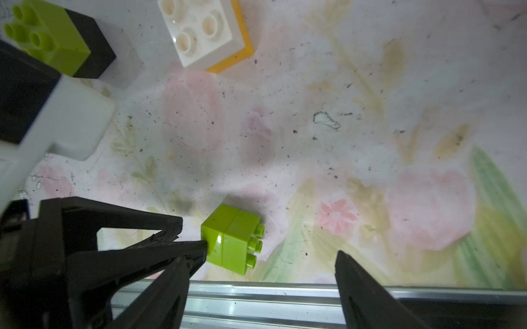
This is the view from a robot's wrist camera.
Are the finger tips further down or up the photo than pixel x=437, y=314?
Up.

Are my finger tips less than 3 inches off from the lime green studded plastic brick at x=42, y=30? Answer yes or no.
No.

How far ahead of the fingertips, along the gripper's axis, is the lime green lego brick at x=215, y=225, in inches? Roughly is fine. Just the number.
2

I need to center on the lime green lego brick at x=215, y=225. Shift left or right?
left

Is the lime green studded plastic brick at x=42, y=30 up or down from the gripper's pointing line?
up

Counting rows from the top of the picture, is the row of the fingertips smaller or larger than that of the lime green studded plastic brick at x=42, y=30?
Larger.

